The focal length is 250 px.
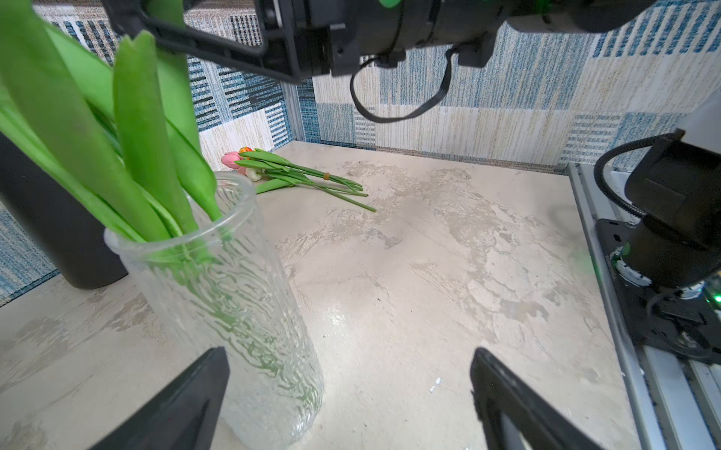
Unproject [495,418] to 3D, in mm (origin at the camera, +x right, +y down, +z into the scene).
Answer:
(49, 62, 83)

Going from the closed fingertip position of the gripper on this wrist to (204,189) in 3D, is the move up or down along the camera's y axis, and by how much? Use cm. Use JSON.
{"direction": "up", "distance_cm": 6.4}

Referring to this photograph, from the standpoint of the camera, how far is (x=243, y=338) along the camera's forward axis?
14.1cm

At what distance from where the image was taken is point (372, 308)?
0.996 feet

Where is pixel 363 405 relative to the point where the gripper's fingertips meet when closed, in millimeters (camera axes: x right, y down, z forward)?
(16, 107, 132)

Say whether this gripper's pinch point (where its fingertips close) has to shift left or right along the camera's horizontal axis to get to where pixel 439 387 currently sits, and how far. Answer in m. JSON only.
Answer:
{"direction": "right", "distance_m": 0.086}

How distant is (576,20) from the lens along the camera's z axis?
138mm

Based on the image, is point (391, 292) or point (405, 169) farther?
point (405, 169)

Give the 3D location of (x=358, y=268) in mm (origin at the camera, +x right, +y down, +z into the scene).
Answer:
(17, 67, 357)

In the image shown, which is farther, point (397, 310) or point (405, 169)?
point (405, 169)

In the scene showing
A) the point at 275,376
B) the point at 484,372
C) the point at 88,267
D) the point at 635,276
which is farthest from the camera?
the point at 88,267

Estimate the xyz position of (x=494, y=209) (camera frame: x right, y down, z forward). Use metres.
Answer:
(0.255, -0.012, 0.433)

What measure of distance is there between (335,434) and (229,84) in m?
0.70

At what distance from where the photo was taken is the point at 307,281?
34.7 centimetres

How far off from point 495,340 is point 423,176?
354mm

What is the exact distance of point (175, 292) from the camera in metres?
0.12

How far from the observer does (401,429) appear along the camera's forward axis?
0.21 metres

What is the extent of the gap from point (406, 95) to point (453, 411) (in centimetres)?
61.1

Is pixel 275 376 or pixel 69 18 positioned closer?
pixel 275 376

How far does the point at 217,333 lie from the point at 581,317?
1.155 feet

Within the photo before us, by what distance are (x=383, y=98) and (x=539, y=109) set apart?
1.133ft

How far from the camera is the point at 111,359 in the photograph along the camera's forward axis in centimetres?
28.3

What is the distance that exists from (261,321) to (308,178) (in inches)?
17.62

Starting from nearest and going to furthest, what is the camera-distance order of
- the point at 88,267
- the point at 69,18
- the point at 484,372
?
1. the point at 484,372
2. the point at 88,267
3. the point at 69,18

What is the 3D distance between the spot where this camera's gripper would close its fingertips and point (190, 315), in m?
0.08

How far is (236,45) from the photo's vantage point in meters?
0.12

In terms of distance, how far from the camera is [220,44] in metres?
0.11
